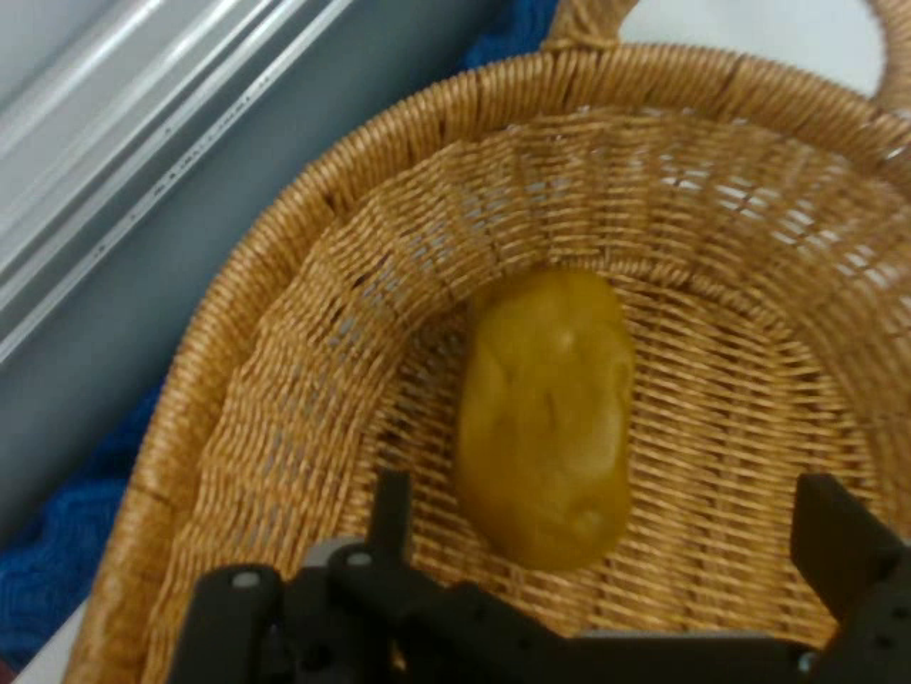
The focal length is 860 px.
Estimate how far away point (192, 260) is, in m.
0.541
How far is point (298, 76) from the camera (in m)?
0.499
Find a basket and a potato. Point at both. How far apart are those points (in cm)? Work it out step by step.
Basket: pixel (285, 356), depth ≈ 26.8 cm
Potato: pixel (547, 412), depth ≈ 24.4 cm
Gap across the image ≈ 8.0 cm
Depth gap = 26.8 - 24.4 = 2.4 cm
Distance = sqrt(gap across the image^2 + depth gap^2) = sqrt(8.0^2 + 2.4^2) = 8.4 cm
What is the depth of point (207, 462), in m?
0.244
